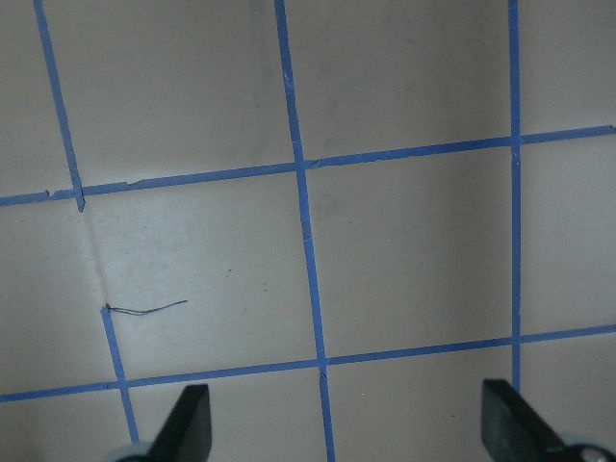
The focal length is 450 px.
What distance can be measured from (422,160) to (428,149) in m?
0.01

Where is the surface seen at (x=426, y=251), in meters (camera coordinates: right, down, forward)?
(0.135, 0.024, 0.517)

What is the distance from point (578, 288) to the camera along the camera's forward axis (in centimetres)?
53.1

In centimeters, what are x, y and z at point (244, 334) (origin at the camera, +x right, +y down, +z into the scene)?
(-7.8, 12.4, 53.7)

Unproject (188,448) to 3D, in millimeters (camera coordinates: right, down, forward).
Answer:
(-33, 58, 120)

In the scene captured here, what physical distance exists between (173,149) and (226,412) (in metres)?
0.33

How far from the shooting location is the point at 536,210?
50.8 centimetres

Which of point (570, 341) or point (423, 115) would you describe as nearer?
point (423, 115)

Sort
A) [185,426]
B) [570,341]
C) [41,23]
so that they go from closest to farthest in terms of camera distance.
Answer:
[185,426]
[41,23]
[570,341]

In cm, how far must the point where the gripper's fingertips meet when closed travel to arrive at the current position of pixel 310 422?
44.6

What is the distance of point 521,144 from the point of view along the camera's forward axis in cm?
49.1

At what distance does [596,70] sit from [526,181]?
0.439 ft

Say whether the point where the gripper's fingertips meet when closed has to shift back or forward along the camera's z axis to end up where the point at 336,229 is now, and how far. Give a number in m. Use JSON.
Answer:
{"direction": "forward", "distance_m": 0.349}

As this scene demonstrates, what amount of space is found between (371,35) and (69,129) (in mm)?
334

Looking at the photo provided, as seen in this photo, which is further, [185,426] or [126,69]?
[126,69]

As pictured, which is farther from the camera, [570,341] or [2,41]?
[570,341]

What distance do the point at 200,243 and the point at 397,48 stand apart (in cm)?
30.0

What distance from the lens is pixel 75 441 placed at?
56.7cm

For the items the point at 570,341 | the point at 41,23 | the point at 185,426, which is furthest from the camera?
the point at 570,341

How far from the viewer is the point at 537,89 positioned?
477mm

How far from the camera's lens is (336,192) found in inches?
19.66

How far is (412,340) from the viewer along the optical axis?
1.781 ft

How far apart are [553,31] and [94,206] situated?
1.730 ft

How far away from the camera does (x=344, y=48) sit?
1.525 feet

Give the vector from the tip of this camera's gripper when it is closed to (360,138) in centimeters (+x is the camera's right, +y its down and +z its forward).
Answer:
(4.3, -15.9, 32.6)

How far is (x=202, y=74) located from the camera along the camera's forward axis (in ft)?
1.54

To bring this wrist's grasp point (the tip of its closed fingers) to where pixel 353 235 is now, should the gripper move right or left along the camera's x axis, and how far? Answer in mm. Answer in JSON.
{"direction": "right", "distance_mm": 38}
